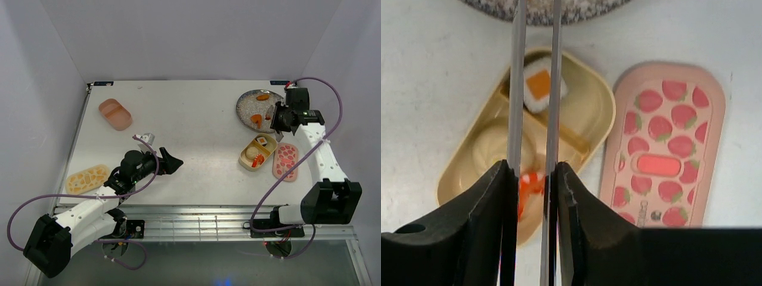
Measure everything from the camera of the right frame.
Prompt: Along the viewing direction, how far away is the cream rice ball near x=488, y=148? I need it in cm. Just the number.
Response: 28.9

Prompt: What depth would a depth sensor at the camera report for the point at x=465, y=164? I need it in cm. Just the number.
Response: 32.0

Prompt: Need depth of the point at x=624, y=133 from the camera. I need it in cm. Just the number.
Response: 31.4

Prompt: What's the distance to the point at x=394, y=208 from the camera position? I need it in cm. Just the number.
Response: 34.3

Prompt: Could you tell me how far apart the cream rice ball near x=488, y=148 and the point at x=624, y=133 really are? I need it in cm. Just the number.
Response: 12.7

Prompt: what is distance of the point at x=566, y=125 to the camera
I need it in cm. Just the number.
Response: 31.7

